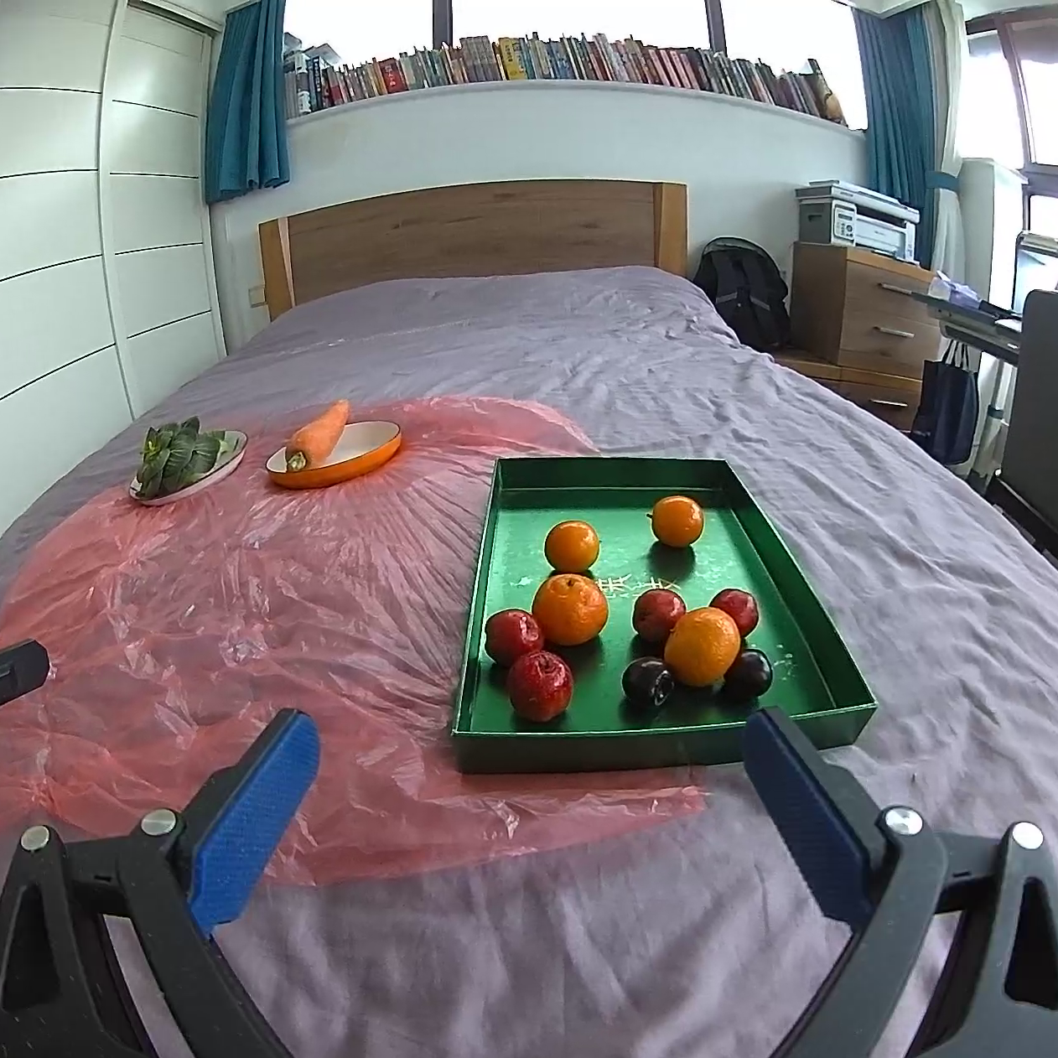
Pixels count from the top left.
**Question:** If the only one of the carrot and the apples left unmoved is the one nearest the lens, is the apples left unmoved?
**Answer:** yes

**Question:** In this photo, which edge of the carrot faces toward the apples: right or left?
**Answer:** right

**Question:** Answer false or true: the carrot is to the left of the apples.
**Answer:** true

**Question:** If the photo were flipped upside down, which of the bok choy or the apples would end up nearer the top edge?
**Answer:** the apples

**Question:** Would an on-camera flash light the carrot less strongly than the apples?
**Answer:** yes

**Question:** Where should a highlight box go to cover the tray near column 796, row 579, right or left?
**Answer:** right

